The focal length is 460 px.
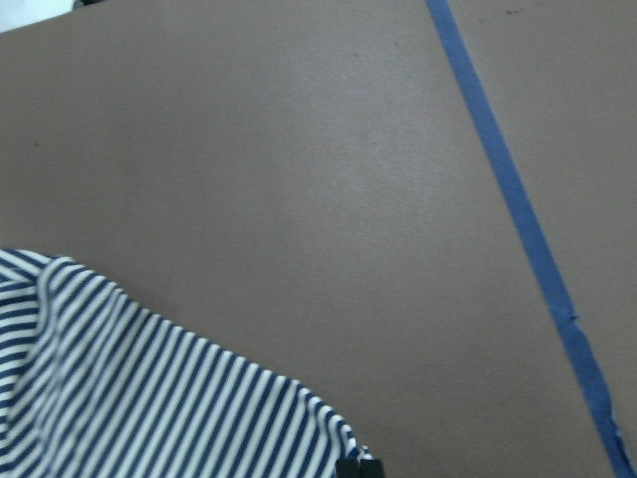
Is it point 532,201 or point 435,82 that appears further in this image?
point 435,82

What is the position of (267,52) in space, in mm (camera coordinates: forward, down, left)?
(242, -97, 28)

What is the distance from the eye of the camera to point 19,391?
0.19 m

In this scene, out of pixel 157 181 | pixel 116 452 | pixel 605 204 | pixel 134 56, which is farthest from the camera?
pixel 134 56

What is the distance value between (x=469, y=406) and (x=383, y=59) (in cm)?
16.8

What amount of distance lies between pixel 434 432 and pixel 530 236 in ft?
0.30

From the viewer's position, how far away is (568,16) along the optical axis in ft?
0.76

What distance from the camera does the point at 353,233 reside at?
0.21 meters

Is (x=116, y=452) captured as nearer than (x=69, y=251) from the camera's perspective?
Yes

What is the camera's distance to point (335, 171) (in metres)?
0.22

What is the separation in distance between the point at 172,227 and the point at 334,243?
3.06 inches

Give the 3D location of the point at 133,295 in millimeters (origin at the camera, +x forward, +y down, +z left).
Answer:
(211, 26, 85)

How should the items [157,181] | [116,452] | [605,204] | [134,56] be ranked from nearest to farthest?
[116,452], [605,204], [157,181], [134,56]

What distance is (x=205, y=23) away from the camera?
252mm

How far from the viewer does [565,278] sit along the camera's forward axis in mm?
194

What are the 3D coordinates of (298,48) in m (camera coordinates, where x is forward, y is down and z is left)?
(0.241, -0.099, 0.011)

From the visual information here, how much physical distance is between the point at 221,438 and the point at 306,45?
0.19m

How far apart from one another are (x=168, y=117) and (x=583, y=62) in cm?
20.8

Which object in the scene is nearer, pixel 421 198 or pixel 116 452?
pixel 116 452

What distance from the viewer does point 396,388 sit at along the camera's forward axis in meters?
0.19

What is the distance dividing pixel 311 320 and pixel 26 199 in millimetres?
157

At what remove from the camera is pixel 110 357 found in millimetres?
195

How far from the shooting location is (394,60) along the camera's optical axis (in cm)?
23.3
